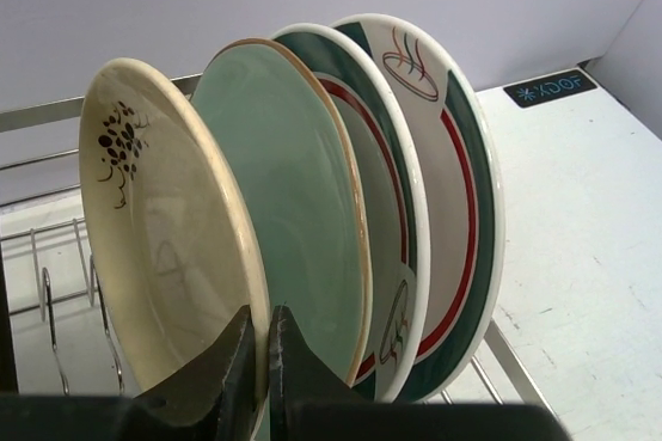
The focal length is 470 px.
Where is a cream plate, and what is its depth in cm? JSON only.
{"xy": [434, 92], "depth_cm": 19.4}
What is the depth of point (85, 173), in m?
0.22
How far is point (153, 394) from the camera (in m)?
0.08
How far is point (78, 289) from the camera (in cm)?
33.8
